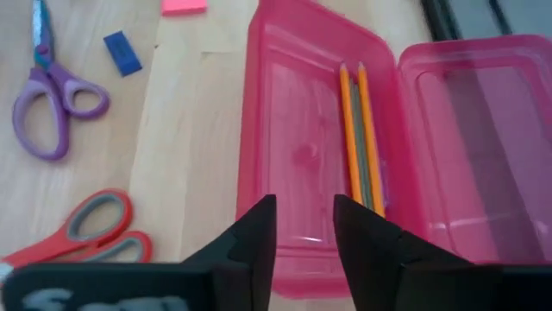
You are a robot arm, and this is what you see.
Which way, right or left, should a helper shove the blue eraser, as seen by the camera, so the gap between it and the gripper shrinks?
(a) right (b) left
a
If the gripper swept sideways toward the scissors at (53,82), which of its sides, left or right, would the gripper reach last, as seen from the camera?
(a) left (b) right
a
For a narrow frame that holds only half the photo, left or right, which half should go in so the scissors is included?
(a) left (b) right
a
